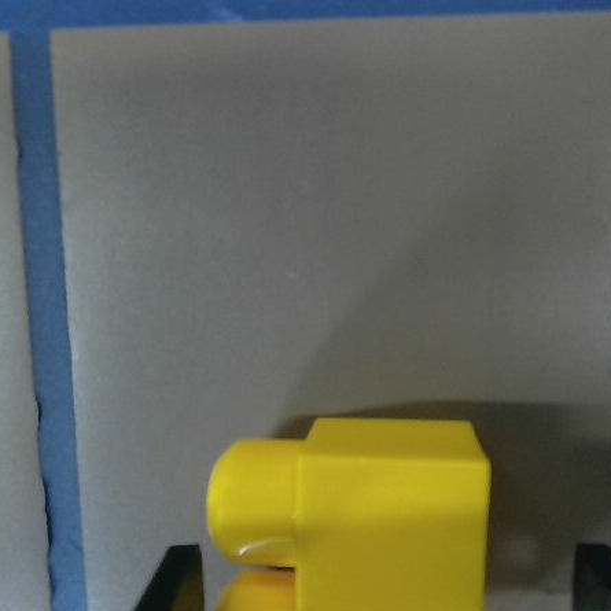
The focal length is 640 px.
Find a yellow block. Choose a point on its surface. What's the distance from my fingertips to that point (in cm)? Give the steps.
Where the fingertips would meet: pixel (393, 560), depth ≈ 16.0 cm
Yellow block: pixel (372, 504), depth ≈ 12.4 cm
Forward = object depth - fingertip depth = 12.4 - 16.0 = -3.6 cm
Right of the fingertips ≈ -0.7 cm
Down from the fingertips ≈ -2.4 cm
Distance = √(forward² + right² + down²) = √((-3.6)² + (-0.7)² + (-2.4)²) = 4.4 cm
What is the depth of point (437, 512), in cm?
12.3
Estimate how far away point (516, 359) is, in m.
0.15
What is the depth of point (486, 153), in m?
0.15
